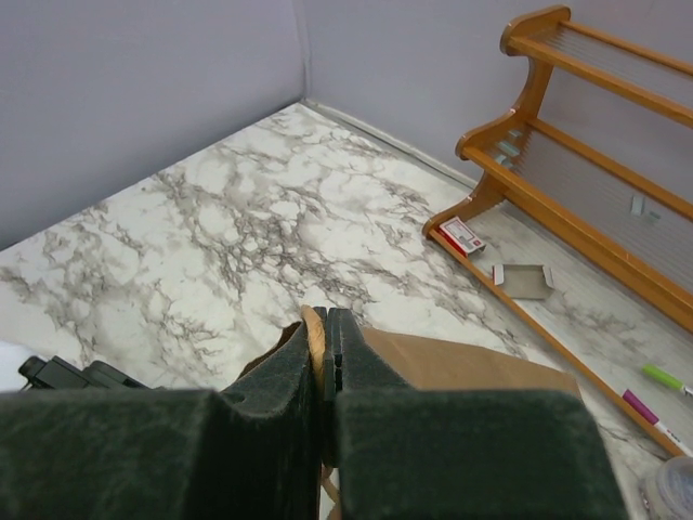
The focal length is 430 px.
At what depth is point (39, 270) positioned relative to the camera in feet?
2.17

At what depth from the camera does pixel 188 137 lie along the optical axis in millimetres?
858

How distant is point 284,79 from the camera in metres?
0.94

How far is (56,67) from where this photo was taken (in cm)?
64.3

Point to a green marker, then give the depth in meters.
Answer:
[663, 377], 0.499 meters

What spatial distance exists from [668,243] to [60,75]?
87.1 centimetres

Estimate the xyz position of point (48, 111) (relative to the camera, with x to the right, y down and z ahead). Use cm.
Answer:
(-47.4, -23.8, 66.5)

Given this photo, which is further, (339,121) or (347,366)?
(339,121)

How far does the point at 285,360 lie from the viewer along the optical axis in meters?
0.10

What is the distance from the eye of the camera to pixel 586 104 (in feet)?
1.84

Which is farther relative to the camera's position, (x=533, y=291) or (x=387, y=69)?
(x=387, y=69)

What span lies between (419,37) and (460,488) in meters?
0.78

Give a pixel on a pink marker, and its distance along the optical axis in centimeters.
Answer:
(641,407), 47.4 centimeters

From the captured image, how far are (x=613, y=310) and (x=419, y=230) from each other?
0.30 meters

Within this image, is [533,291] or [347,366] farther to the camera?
[533,291]

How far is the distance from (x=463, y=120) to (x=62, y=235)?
0.71 metres

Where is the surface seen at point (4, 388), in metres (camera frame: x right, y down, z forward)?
(-0.191, 0.070, 0.234)

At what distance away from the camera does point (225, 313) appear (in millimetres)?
597

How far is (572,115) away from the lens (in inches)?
22.97
